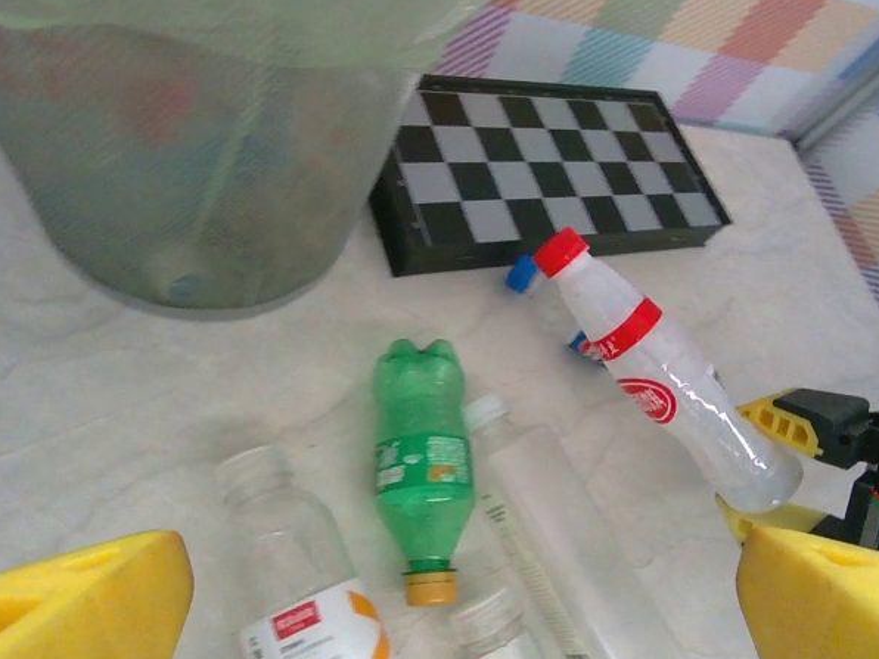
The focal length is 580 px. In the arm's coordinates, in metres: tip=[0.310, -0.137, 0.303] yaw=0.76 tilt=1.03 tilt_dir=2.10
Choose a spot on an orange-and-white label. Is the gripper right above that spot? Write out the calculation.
Orange-and-white label: pixel (306, 614)
Going straight down, the gripper lands at: (292, 638)
Offset right in the picture ≈ 0.005 m
Offset up in the picture ≈ 0.011 m
Picture right, in the arm's axes = (cos(yaw), sin(yaw)) = (cos(0.76), sin(0.76)) = (0.725, 0.689)
Picture up, in the arm's axes = (-sin(yaw), cos(yaw)) = (-0.689, 0.725)
Move = offset right × picture right + offset up × picture up = 0.005 × (0.725, 0.689) + 0.011 × (-0.689, 0.725) = (-0.004, 0.011) m
New position = tip + move = (0.310, -0.137) + (-0.004, 0.011) = (0.306, -0.126) m
Distance to move = √((-0.004)² + 0.011²) = 0.012 m
Lined up (within 0.02 m)? 0.012 < 0.02, so yes
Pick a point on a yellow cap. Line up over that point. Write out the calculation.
Yellow cap: pixel (431, 590)
Going straight down, the gripper lands at: (292, 638)
Offset right in the picture ≈ 0.076 m
Offset up in the picture ≈ 0.027 m
Picture right, in the arm's axes = (cos(yaw), sin(yaw)) = (cos(0.76), sin(0.76)) = (0.725, 0.689)
Picture up, in the arm's axes = (-sin(yaw), cos(yaw)) = (-0.689, 0.725)
Move = offset right × picture right + offset up × picture up = 0.076 × (0.725, 0.689) + 0.027 × (-0.689, 0.725) = (0.036, 0.072) m
New position = tip + move = (0.310, -0.137) + (0.036, 0.072) = (0.346, -0.065) m
Distance to move = √(0.036² + 0.072²) = 0.080 m
Lined up before moving (within 0.02 m)? 0.080 ≥ 0.02, so no
